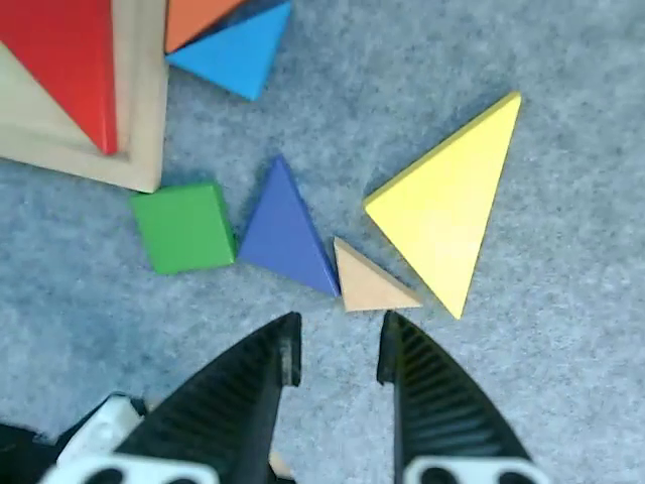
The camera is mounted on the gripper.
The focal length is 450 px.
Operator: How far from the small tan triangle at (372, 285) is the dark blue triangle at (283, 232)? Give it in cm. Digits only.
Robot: 4.4
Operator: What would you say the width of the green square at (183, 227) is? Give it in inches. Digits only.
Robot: 1.4
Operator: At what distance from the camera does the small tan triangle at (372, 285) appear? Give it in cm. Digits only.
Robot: 19.3
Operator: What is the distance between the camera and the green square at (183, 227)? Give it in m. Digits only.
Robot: 0.186
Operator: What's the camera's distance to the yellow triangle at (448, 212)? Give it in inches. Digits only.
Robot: 7.0
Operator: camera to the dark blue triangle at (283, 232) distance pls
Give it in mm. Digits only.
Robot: 185
